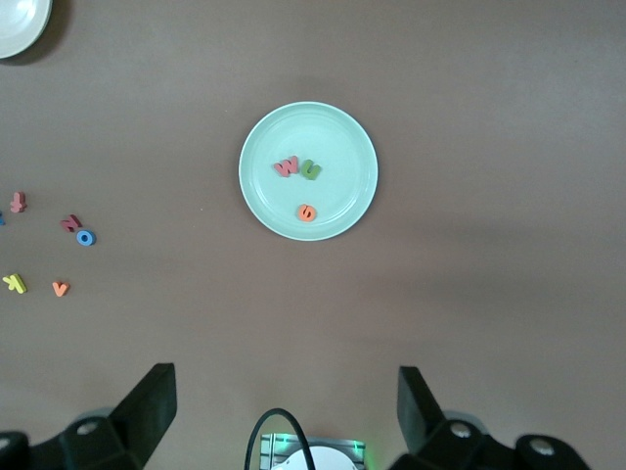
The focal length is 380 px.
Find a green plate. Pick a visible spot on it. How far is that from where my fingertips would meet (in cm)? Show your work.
Where the fingertips would meet: at (290, 374), depth: about 16.4 cm
Green plate: at (337, 132), depth: about 53.9 cm
Forward = object depth - fingertip depth = 53.9 - 16.4 = 37.5 cm
Right of the fingertips: about 4.3 cm
Down from the fingertips: about -20.7 cm
Straight-line distance = sqrt(forward^2 + right^2 + down^2) = sqrt(37.5^2 + 4.3^2 + (-20.7)^2) = 43.0 cm
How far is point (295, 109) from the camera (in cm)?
52.4
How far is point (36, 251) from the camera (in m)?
0.616
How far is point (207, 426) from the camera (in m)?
0.704
